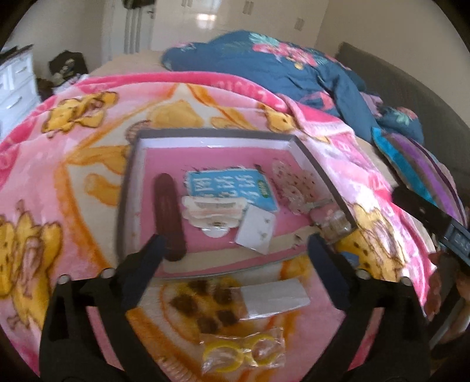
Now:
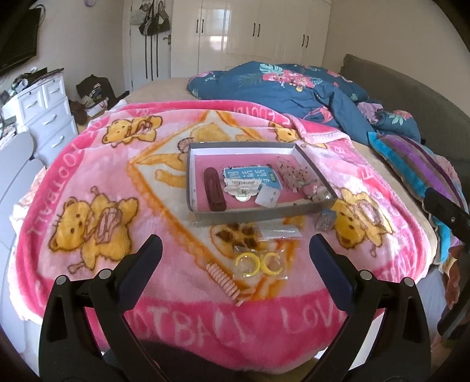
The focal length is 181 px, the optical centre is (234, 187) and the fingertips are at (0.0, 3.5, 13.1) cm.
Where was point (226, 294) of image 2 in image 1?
out of view
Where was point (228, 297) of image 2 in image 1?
out of view
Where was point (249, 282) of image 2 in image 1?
[227, 376]
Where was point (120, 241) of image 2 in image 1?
[40, 300]
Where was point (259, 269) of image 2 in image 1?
[241, 364]
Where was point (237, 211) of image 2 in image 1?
[204, 265]
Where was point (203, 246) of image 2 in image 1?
[150, 324]
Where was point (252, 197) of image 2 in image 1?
[231, 231]
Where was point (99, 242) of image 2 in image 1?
[24, 292]
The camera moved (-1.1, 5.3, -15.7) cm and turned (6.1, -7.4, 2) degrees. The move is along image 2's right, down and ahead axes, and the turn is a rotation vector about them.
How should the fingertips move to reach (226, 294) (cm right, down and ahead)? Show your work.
Same point in image 1: out of view, so can't triangulate
Estimated depth ≈ 22.1 cm
Right of the camera ≈ -1.1 cm
Down from the camera ≈ 14.9 cm
From the fingertips = (right, down, depth) - fingertips = (-1.1, 14.9, 22.1) - (0.0, 3.5, 13.1) = (-1.1, 11.4, 9.0) cm
If I closed now, would that point be between the fingertips? no
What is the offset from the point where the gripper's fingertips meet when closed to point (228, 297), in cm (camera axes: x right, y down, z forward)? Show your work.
Same point in image 1: out of view, so can't triangulate
Estimated depth ≈ 21.9 cm
Right of the camera ≈ -0.8 cm
Down from the camera ≈ 15.3 cm
From the fingertips = (right, down, depth) - fingertips = (-0.8, 15.3, 21.9) - (0.0, 3.5, 13.1) = (-0.8, 11.8, 8.8) cm
If I closed now, would that point be between the fingertips? no
